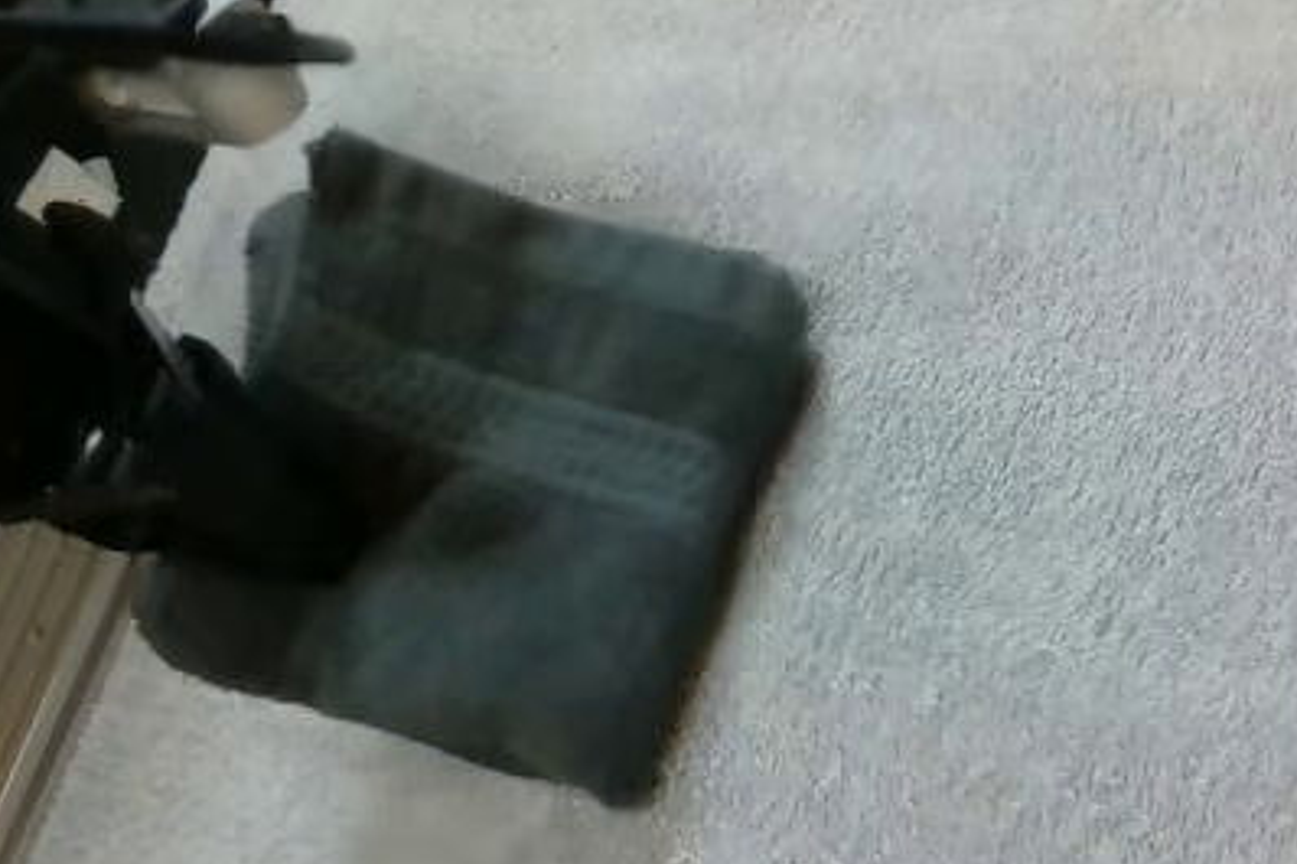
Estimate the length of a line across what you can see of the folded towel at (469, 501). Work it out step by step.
True size ≈ 15.6 cm
Edges: (399, 734), (559, 210)
Size in the image = √((559 - 399)² + (734 - 210)²) = 548 px
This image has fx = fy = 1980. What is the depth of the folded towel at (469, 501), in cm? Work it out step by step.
Distance = focal length × true size / size in the image = 1980 × 15.6 / 548 = 56.4 cm
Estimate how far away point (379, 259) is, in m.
0.556
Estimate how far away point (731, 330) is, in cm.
52.3
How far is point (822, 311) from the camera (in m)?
0.539
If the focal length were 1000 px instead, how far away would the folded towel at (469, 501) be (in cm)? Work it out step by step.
Distance = focal length × true size / size in the image = 1000 × 15.6 / 548 = 28.5 cm
